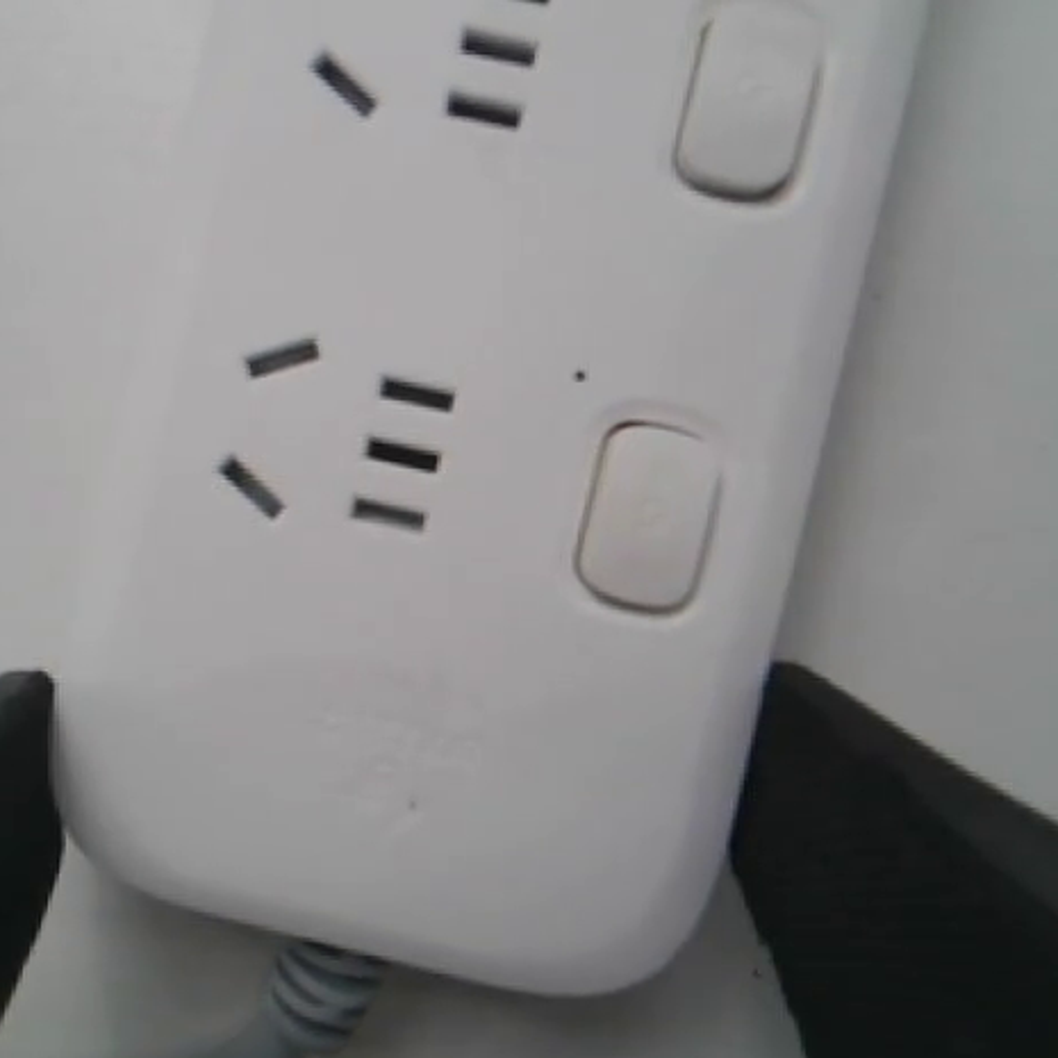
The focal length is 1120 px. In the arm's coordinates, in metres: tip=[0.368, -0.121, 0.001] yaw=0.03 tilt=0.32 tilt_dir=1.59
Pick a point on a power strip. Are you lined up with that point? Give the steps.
Power strip: pixel (447, 544)
Going straight down, the gripper lands at: (405, 794)
Gap right in the image: about 0.004 m
Gap up in the image: about 0.027 m
Image right, in the arm's axes = (cos(yaw), sin(yaw)) = (cos(0.03), sin(0.03)) = (1.000, 0.030)
Image up, in the arm's axes = (-sin(yaw), cos(yaw)) = (-0.030, 1.000)
Move = gap right * image right + gap up * image up = 0.004 * (1.000, 0.030) + 0.027 * (-0.030, 1.000) = (0.003, 0.027) m
Target = tip + move = (0.368, -0.121) + (0.003, 0.027) = (0.371, -0.094) m
Distance to move = sqrt(0.003^2 + 0.027^2) = 0.027 m
Lined up (within 0.02 m)? 0.027 >= 0.02, so no
